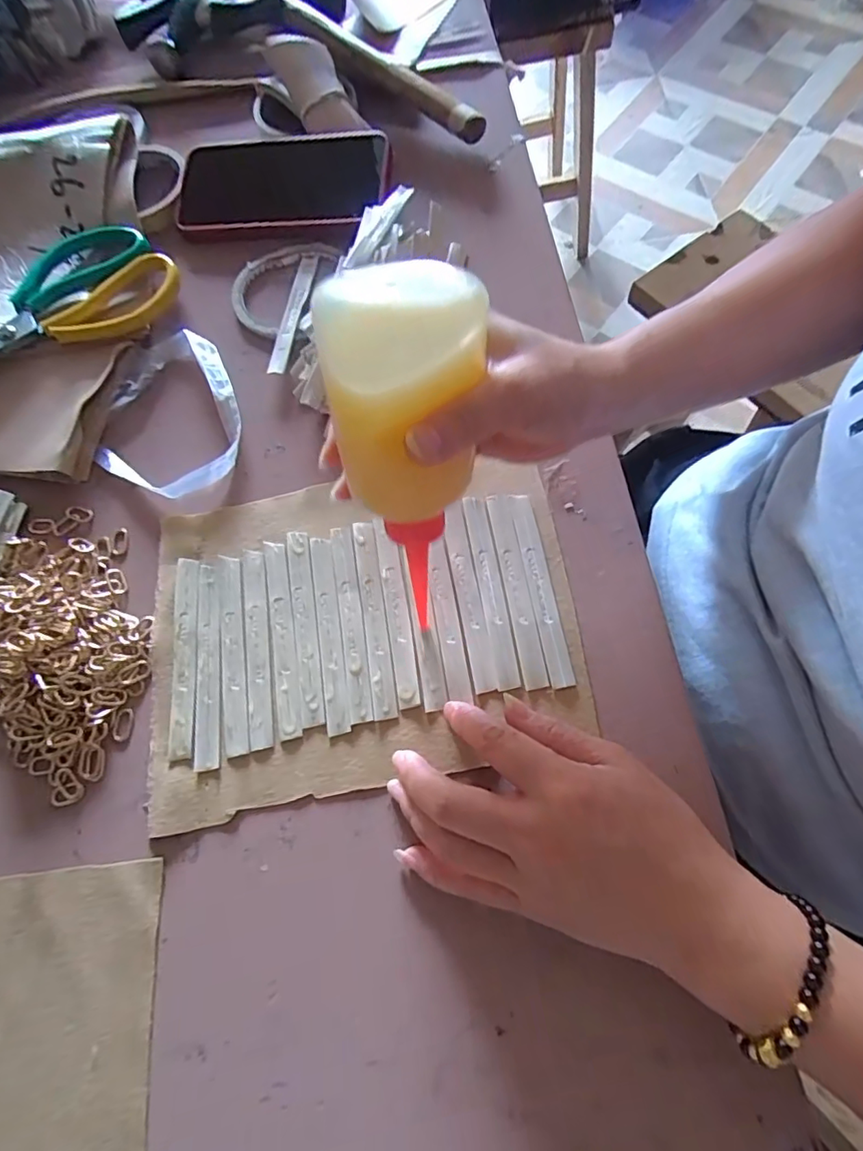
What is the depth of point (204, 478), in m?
0.360
